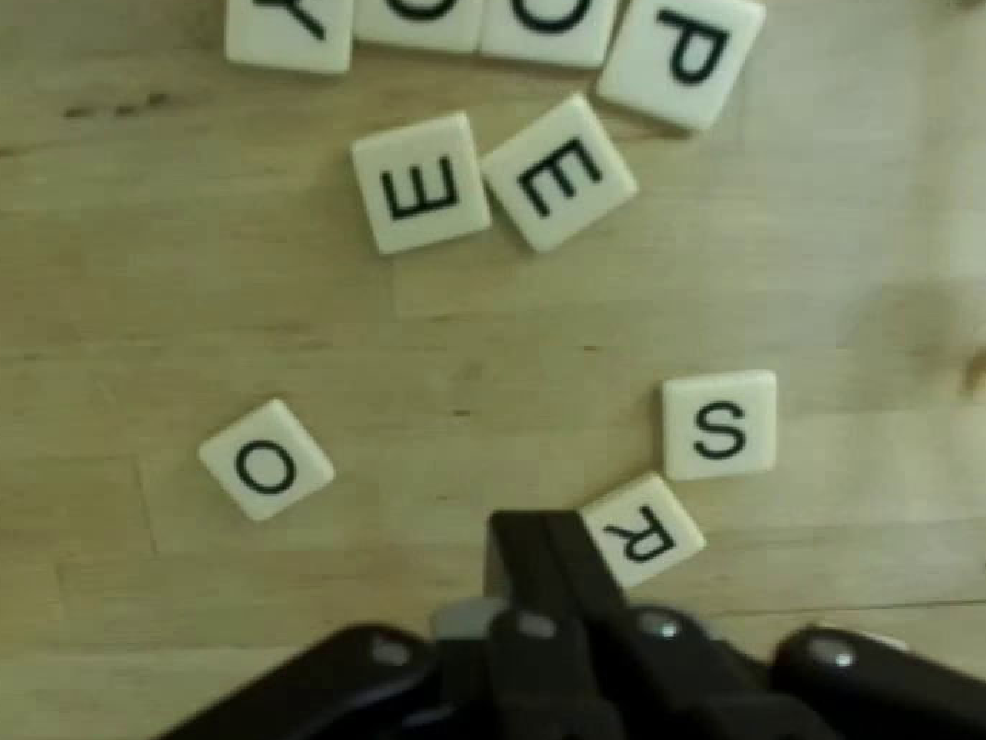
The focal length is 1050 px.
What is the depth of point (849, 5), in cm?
15.3
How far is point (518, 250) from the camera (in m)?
0.173
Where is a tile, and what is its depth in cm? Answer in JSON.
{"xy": [558, 173], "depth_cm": 16.3}
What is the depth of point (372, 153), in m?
0.163
